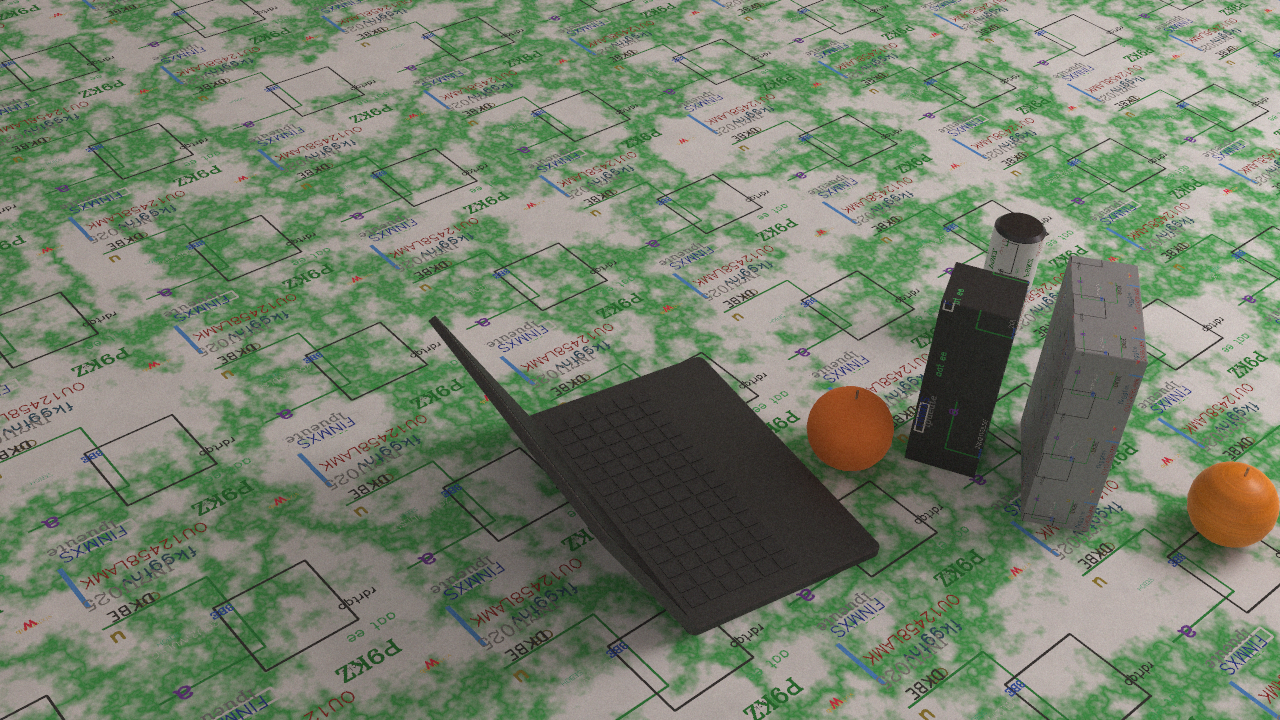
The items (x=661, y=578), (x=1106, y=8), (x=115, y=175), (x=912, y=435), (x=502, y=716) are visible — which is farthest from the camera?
(x=1106, y=8)

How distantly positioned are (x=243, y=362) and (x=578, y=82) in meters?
0.67

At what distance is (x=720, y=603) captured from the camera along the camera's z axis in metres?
1.36

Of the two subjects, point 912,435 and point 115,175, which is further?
point 115,175

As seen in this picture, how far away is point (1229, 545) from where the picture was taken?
1449 mm

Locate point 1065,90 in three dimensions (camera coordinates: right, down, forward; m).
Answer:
(0.570, -0.361, 2.109)

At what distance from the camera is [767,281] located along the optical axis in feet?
5.72

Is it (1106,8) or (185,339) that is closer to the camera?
(185,339)

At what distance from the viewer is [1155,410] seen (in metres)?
1.62

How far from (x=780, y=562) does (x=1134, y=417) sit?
44.6cm

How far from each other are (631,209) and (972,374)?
1.744 ft

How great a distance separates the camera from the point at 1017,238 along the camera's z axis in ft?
5.26

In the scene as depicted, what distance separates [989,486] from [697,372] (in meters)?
0.31

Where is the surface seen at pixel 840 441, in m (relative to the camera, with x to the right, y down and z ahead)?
(0.187, 0.076, 1.470)

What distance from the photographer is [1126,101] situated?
209.6cm

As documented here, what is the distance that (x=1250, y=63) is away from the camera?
7.216 ft

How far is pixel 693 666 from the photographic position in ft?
4.35
